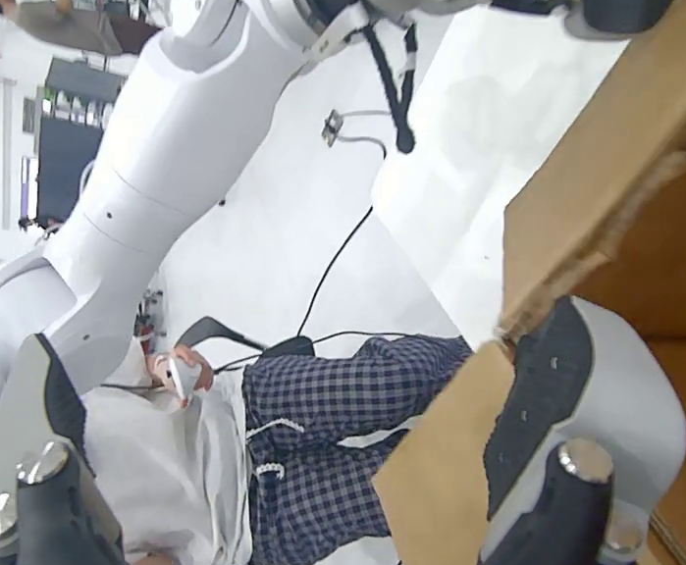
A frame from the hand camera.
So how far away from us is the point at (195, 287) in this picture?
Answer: about 308 cm
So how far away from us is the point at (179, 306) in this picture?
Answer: about 341 cm
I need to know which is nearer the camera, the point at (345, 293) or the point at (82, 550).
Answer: the point at (82, 550)
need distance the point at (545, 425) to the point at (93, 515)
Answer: about 8 cm
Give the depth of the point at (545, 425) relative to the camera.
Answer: about 8 cm
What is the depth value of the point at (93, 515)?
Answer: about 7 cm
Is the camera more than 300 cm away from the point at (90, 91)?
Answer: yes
